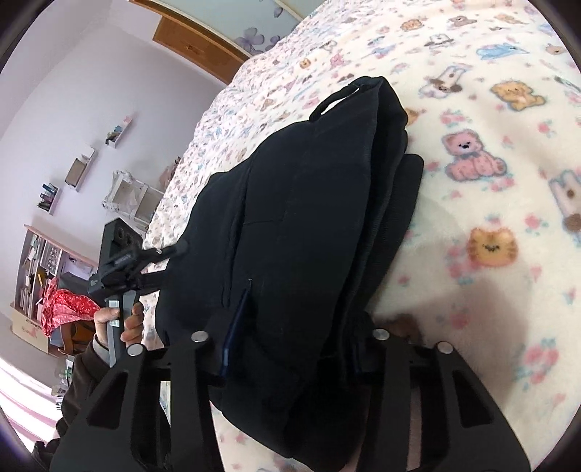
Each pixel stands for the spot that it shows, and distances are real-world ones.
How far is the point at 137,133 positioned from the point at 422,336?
9.637 feet

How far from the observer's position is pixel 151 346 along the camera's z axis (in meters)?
0.310

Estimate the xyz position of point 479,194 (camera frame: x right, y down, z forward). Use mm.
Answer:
(83, -19, 72)

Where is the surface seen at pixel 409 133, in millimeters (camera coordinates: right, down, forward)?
(75, -65, 116)

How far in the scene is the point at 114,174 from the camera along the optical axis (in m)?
1.669

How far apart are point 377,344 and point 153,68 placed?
3.589 metres

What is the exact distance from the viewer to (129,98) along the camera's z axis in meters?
1.833

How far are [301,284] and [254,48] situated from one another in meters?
2.467

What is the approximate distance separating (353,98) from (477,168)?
0.082 m

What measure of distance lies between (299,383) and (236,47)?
101.63 inches

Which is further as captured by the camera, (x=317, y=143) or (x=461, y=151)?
(x=317, y=143)

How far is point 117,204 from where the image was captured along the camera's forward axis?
1.675 m

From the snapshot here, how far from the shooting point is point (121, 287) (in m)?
0.238

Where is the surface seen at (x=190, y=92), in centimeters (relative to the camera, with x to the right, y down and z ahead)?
(-138.6, -198.6, 239.7)

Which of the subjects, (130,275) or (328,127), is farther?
(130,275)

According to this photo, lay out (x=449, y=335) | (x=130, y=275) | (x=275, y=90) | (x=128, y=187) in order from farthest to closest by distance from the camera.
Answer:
(x=128, y=187) > (x=275, y=90) > (x=130, y=275) > (x=449, y=335)

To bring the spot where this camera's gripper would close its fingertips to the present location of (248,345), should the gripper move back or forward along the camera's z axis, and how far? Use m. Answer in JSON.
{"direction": "back", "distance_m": 0.029}

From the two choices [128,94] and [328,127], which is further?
[128,94]

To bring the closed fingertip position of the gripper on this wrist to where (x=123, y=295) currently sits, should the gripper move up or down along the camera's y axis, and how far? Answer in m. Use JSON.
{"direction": "down", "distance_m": 0.045}

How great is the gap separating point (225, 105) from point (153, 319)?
795mm

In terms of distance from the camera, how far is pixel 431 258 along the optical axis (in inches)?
3.26

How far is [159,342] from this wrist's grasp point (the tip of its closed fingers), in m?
0.300

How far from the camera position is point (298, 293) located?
9.5 cm

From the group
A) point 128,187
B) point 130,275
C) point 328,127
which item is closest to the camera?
point 328,127

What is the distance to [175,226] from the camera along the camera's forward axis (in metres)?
0.535

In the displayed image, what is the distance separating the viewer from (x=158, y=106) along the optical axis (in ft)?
6.938

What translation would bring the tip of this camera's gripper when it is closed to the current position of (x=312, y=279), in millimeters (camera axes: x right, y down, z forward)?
(8, -18, -34)
